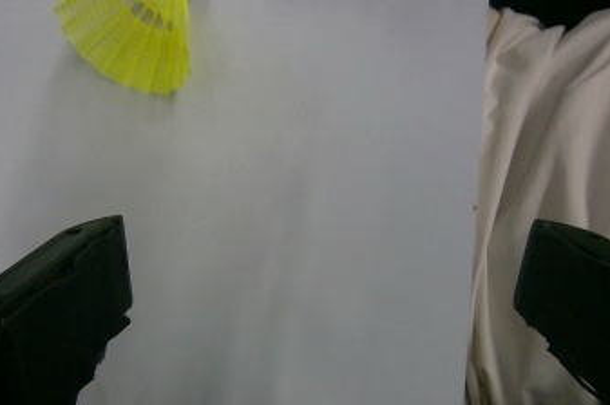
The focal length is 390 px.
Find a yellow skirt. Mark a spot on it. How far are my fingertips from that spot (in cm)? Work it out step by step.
Where the fingertips would meet: at (319, 243), depth: about 11.4 cm
Yellow skirt: at (131, 42), depth: about 21.0 cm
Forward = object depth - fingertip depth = 21.0 - 11.4 = 9.6 cm
Right of the fingertips: about -9.3 cm
Down from the fingertips: about -10.2 cm
Straight-line distance = sqrt(forward^2 + right^2 + down^2) = sqrt(9.6^2 + (-9.3)^2 + (-10.2)^2) = 16.8 cm
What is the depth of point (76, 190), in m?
0.204
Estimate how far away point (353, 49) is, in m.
0.238
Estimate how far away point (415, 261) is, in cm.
22.2
